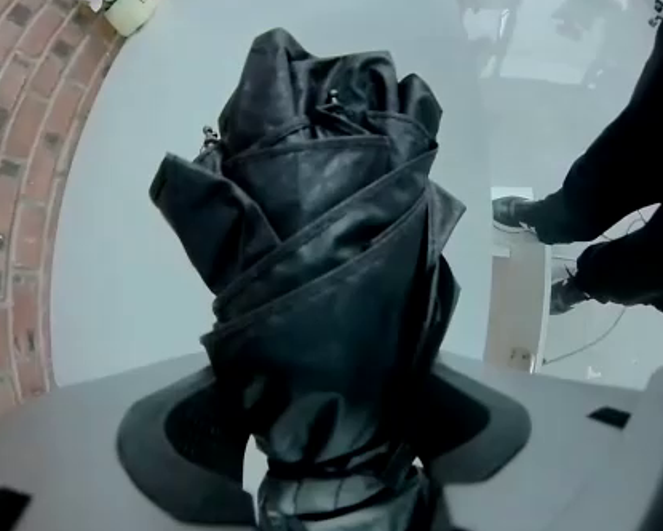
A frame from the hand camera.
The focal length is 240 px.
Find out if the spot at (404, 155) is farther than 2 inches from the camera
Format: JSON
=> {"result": true}
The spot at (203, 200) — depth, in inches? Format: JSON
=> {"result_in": 2.7}
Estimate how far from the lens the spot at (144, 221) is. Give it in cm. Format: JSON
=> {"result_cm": 19.4}
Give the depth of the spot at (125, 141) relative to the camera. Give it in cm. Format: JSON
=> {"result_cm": 22.1}
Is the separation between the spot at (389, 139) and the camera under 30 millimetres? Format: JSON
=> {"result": false}
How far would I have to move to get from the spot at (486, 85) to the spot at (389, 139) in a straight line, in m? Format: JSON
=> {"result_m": 1.163}
